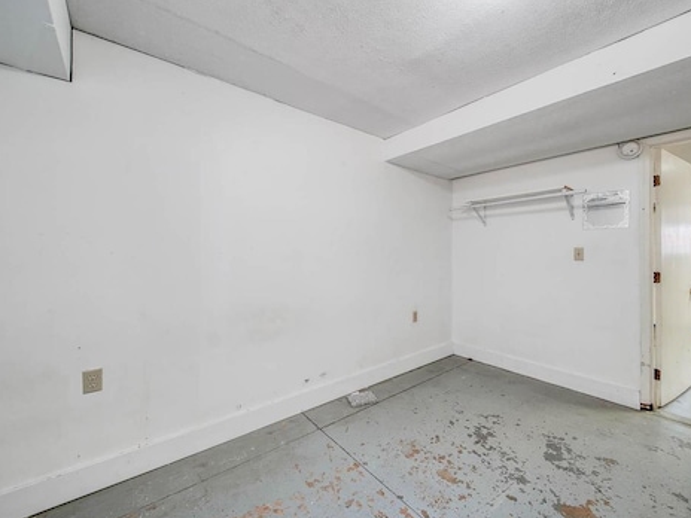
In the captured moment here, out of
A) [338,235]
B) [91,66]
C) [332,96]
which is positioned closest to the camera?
[91,66]

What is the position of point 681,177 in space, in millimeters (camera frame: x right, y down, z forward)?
(2896, -693, 2431)

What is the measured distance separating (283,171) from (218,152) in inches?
17.7

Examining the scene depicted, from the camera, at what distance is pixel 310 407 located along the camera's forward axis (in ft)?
7.85

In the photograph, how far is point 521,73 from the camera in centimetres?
179

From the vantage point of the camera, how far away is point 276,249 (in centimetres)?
226

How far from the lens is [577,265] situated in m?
2.56

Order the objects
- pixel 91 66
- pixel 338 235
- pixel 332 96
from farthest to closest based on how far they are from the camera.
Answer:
pixel 338 235, pixel 332 96, pixel 91 66

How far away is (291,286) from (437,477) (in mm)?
1512

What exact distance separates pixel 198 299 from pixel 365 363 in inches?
60.8

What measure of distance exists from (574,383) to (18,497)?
3.67 meters

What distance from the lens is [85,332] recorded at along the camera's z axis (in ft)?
5.39

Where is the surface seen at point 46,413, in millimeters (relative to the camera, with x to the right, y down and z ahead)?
(-1417, 743, 1569)

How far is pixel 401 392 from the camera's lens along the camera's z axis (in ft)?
8.65

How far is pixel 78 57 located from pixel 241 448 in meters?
2.31

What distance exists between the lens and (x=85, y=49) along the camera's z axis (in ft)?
5.44

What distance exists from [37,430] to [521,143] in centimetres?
346

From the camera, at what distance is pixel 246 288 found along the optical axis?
213 cm

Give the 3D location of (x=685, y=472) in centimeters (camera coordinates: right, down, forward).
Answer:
(189, 118, 154)

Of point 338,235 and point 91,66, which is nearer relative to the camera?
point 91,66

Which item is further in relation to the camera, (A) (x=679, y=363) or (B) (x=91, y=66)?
(A) (x=679, y=363)

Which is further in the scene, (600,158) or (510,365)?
(510,365)

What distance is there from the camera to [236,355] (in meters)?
2.08
